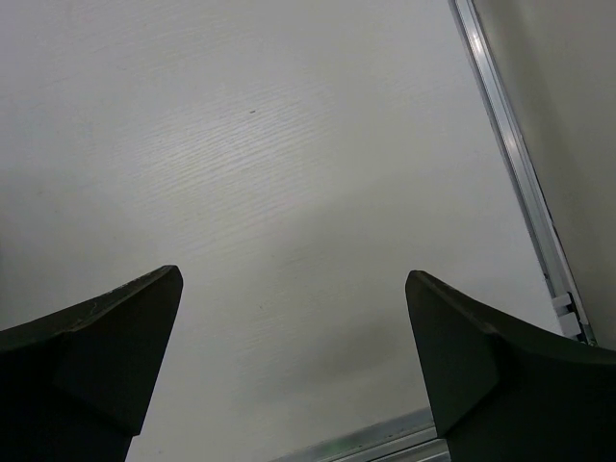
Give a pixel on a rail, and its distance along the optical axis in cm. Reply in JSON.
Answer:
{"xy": [510, 154], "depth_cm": 35.4}

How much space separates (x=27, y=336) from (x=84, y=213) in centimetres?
29.3

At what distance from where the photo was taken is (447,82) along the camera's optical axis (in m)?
0.329

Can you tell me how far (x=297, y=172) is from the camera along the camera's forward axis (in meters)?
0.331

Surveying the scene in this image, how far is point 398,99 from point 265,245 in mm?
174

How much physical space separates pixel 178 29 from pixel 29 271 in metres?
0.254

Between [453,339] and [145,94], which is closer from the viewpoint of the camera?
[453,339]

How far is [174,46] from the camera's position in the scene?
329 mm

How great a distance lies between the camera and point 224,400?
0.337 metres

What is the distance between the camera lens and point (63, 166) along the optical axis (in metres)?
0.332

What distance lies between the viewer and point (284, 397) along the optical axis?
336 millimetres

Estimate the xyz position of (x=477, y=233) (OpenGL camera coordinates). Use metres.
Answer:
(0.150, 0.003, -0.333)

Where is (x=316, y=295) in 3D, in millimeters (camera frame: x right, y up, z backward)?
(7, -52, -334)

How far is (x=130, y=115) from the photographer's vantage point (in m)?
0.331

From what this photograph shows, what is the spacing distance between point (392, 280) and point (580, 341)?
0.200 metres

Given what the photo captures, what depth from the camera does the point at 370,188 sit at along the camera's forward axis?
1.087ft

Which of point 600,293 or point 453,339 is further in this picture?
point 600,293
